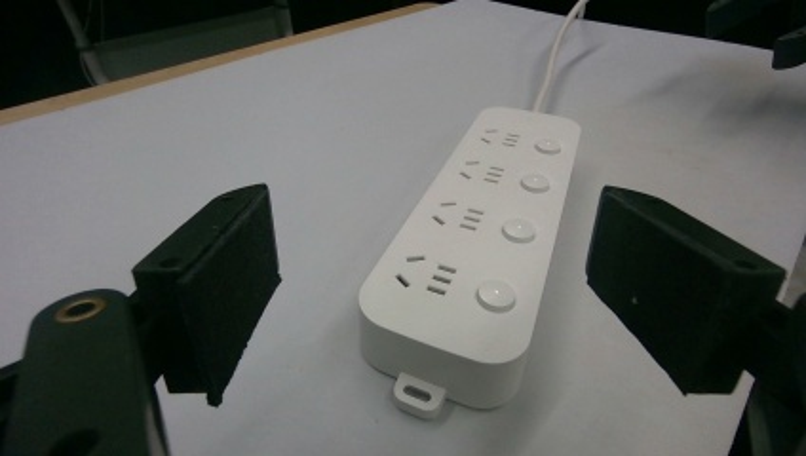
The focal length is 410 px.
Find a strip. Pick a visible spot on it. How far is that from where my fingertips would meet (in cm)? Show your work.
Where the fingertips would meet: at (439, 235), depth ~ 11.2 cm
Strip: at (476, 247), depth ~ 18.3 cm
Forward = object depth - fingertip depth = 18.3 - 11.2 = 7.1 cm
Right of the fingertips ~ 2.2 cm
Down from the fingertips ~ 0.7 cm
Straight-line distance = sqrt(forward**2 + right**2 + down**2) = sqrt(7.1**2 + 2.2**2 + 0.7**2) = 7.5 cm
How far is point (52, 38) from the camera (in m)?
1.368
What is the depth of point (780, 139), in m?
0.316
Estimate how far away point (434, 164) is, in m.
0.296
